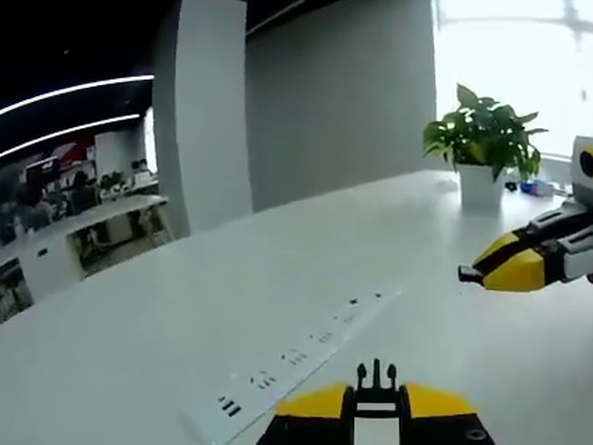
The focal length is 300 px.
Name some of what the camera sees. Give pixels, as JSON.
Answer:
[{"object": "white desk", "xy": [117, 387]}]

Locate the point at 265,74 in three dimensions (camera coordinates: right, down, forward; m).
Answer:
(-0.438, -1.702, 3.141)

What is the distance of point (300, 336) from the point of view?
0.313 m

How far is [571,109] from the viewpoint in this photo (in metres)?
1.321

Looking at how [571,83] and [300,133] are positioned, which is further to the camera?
[300,133]

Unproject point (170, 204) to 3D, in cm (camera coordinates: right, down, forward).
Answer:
(-116.7, -18.2, 255.6)

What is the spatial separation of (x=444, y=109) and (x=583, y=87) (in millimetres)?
1178

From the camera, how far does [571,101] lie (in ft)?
4.268

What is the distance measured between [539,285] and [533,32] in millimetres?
2445

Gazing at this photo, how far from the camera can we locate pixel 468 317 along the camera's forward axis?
11.34 inches

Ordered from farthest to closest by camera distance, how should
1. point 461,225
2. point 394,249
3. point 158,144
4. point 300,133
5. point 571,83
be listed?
point 300,133 > point 158,144 > point 571,83 > point 461,225 > point 394,249

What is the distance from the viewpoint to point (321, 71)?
263.6cm

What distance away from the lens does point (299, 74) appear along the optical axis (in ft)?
9.267

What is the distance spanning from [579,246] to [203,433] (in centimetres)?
33.6

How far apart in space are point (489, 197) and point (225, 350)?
0.800 metres

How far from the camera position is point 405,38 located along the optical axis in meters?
2.006

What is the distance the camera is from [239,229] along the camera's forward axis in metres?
0.795

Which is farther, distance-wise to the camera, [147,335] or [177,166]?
[177,166]
